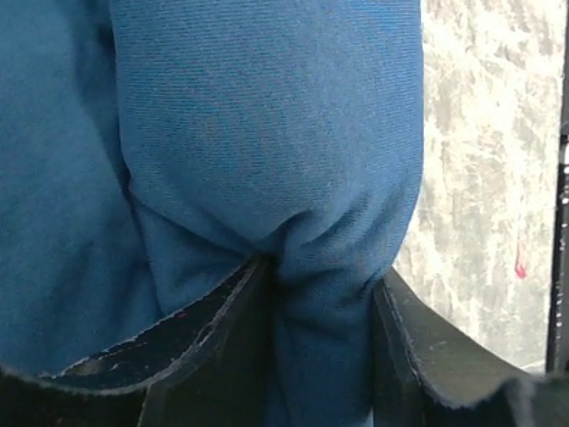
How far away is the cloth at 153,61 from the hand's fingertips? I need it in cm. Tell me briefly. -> Roughly 6.6 cm.
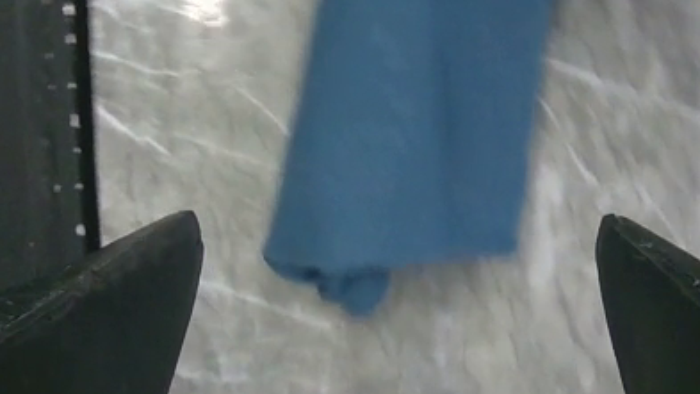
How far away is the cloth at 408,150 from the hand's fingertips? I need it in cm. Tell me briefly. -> Roughly 5.1 cm.
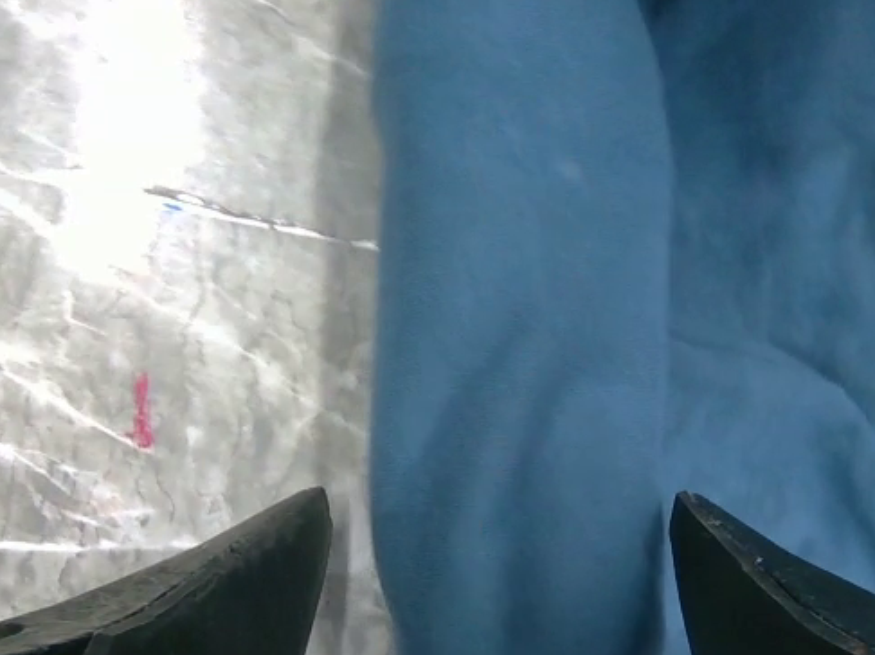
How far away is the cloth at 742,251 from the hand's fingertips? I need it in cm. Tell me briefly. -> Roughly 10.7 cm.
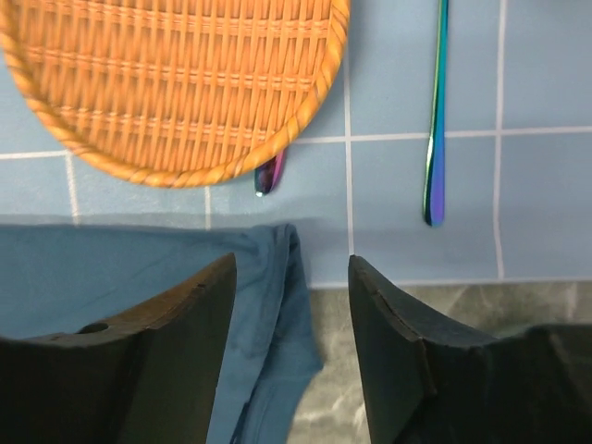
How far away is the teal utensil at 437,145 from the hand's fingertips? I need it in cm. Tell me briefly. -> Roughly 11.1 cm.
